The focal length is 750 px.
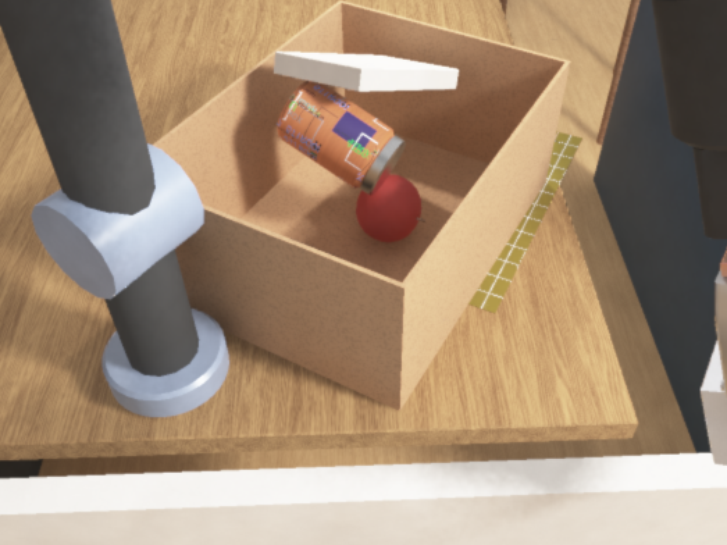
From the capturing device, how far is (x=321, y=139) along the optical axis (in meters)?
0.767

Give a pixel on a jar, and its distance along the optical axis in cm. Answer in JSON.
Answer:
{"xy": [339, 136], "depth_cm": 76.2}

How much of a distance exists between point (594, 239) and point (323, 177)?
100.0cm

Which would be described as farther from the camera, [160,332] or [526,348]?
[526,348]

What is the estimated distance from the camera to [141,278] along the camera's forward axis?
61.2 centimetres

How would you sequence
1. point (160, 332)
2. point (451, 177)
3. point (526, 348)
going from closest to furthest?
1. point (160, 332)
2. point (526, 348)
3. point (451, 177)

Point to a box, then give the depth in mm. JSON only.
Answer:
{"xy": [364, 72], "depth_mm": 724}

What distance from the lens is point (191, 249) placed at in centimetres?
71.4

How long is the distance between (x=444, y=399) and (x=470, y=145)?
388 mm

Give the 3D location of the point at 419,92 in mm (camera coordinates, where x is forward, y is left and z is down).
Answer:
(960, -71, -231)

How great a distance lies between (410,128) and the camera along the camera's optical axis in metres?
1.005

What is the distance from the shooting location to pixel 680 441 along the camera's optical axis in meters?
1.368

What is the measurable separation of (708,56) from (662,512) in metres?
0.255

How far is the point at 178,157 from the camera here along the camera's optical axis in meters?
0.761

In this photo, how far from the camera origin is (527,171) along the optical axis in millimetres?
835

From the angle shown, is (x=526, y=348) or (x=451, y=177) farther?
(x=451, y=177)

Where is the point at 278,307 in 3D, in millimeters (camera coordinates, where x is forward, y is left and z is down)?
(701, 79, 33)

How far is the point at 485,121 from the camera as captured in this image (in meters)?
0.935

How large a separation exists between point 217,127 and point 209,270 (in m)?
0.171
